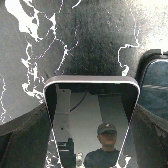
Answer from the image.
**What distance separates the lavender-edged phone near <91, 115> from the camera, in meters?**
0.130 m

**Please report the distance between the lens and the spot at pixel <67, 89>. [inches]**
4.4 in

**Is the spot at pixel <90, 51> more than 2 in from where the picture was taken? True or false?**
true

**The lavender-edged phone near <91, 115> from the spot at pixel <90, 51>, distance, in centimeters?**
5.6 cm

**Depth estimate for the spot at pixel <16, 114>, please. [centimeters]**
18.9 cm

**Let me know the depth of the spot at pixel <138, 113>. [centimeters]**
11.2 cm

